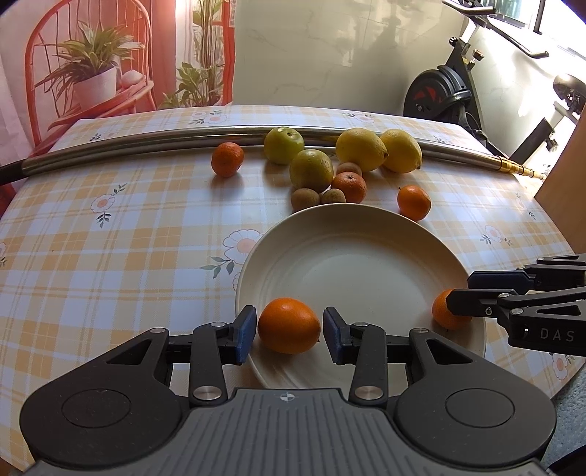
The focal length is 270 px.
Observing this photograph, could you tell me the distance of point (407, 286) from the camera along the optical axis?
22.3cm

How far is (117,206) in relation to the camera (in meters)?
0.254

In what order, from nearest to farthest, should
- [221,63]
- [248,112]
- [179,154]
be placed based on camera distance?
1. [179,154]
2. [248,112]
3. [221,63]

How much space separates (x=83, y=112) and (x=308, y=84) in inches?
44.61

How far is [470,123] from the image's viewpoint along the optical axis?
723mm

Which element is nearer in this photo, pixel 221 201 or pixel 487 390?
pixel 487 390

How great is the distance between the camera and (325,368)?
0.172 metres

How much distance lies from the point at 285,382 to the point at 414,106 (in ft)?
4.906

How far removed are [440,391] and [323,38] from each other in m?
1.504

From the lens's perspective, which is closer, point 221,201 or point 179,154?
point 221,201

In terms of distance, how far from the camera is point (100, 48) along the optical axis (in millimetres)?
420

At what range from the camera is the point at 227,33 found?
85.3 cm

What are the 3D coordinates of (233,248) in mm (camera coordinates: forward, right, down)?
(235, -48, 1)

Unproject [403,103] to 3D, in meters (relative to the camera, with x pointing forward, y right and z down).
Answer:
(1.408, 0.712, -0.888)

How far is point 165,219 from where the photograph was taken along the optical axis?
0.249 metres

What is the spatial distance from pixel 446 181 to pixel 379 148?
14.1cm

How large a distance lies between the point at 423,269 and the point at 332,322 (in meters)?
0.157

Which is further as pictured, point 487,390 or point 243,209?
point 243,209

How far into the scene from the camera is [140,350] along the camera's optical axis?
0.079 m

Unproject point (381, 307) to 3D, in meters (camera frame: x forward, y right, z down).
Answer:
(0.209, 0.075, 0.048)

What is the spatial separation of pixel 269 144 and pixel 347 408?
293mm

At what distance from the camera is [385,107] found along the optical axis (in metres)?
1.426

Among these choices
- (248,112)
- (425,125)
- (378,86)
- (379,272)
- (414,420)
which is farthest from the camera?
(378,86)
